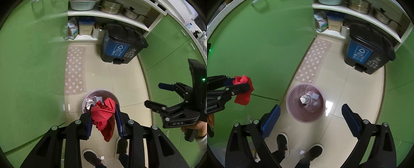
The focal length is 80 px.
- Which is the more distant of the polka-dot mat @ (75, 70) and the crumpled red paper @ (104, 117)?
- the polka-dot mat
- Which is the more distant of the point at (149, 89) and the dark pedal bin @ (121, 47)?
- the point at (149, 89)
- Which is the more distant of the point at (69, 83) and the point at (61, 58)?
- the point at (69, 83)
